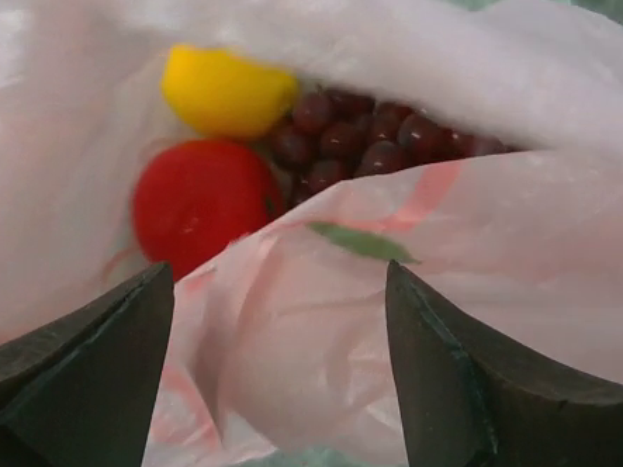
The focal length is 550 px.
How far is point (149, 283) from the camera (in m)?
0.130
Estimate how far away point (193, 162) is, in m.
0.259
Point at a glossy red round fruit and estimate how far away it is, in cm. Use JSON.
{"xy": [203, 204], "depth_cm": 25.3}
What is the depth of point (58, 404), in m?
0.082
